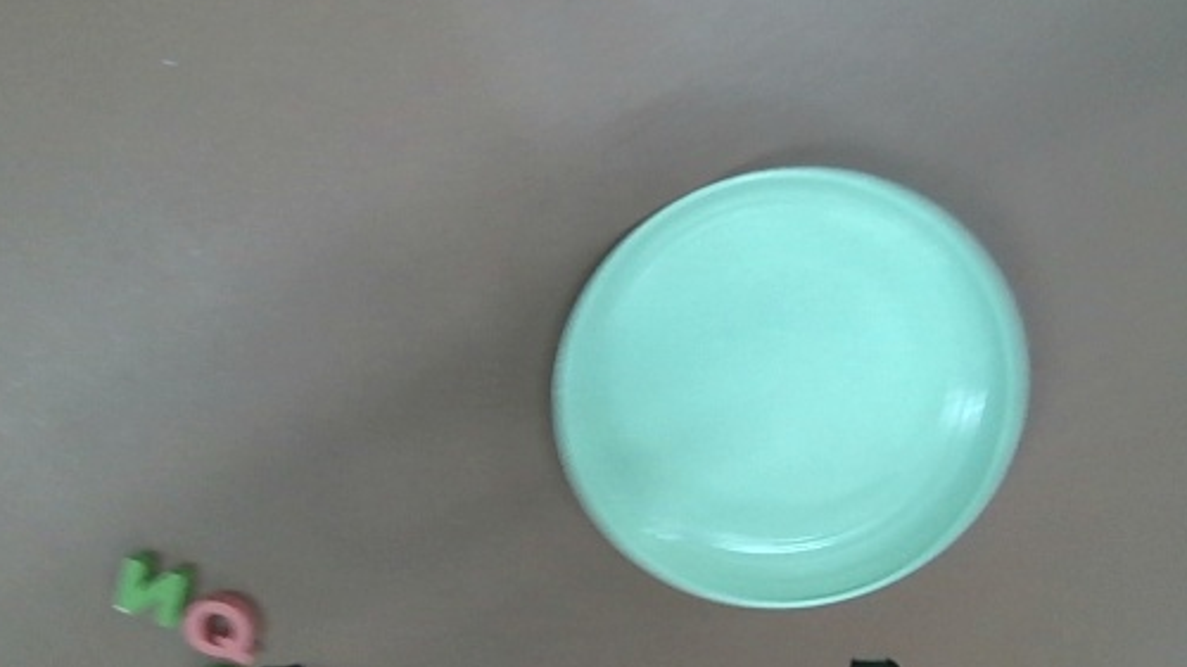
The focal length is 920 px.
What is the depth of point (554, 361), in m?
0.418
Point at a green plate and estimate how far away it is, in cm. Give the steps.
Location: (794, 366)
Opposite edges: (554, 388), (1026, 388)
Apparent span = 1026 - 554 = 472 px
True span ~ 20.0 cm
Depth = focal length * true span / apparent span = 920 * 20.0 / 472 = 39.0 cm
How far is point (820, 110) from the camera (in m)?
0.385
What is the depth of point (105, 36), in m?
0.383
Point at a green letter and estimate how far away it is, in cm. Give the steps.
Location: (146, 589)
Opposite edges: (120, 576), (187, 600)
Apparent span = sqrt((187 - 120)**2 + (600 - 576)**2) = 71 px
True span ~ 3.5 cm
Depth = focal length * true span / apparent span = 920 * 3.5 / 71 = 45.4 cm
